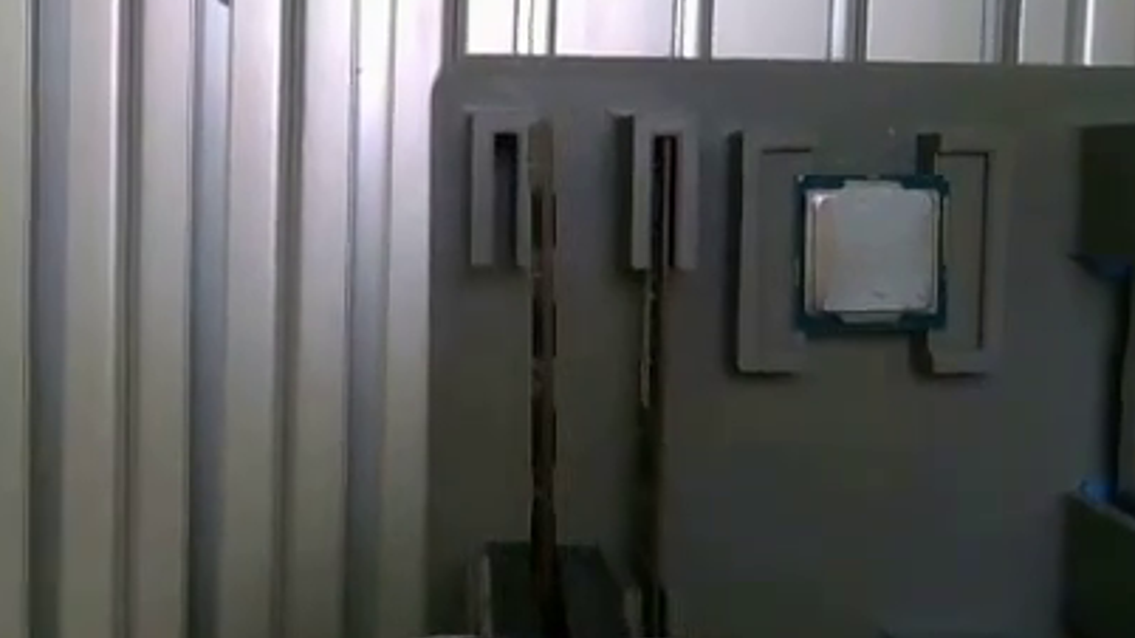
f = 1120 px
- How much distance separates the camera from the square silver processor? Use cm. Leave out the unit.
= 26.1
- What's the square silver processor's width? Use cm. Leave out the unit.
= 3.3
